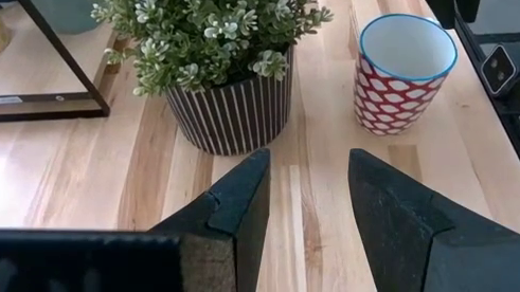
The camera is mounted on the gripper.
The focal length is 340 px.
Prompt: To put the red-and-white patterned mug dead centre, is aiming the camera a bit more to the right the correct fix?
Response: Yes.

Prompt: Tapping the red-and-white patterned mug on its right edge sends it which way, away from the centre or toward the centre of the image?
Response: Toward the centre.

